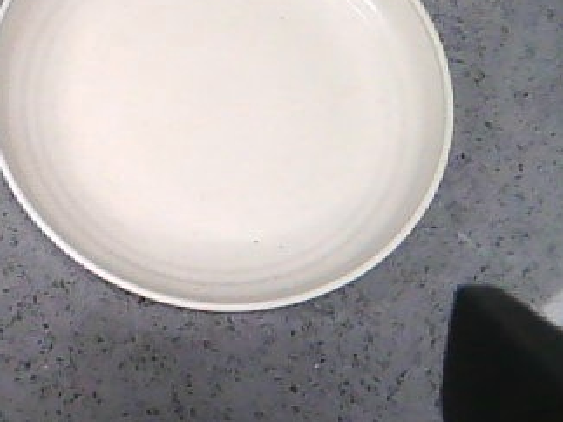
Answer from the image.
Relative to where the hand is now, is the white plate near 218,93 left or right?
right
Tell me the along-axis distance from the gripper's tips to the white plate near 218,93.
25.6 centimetres
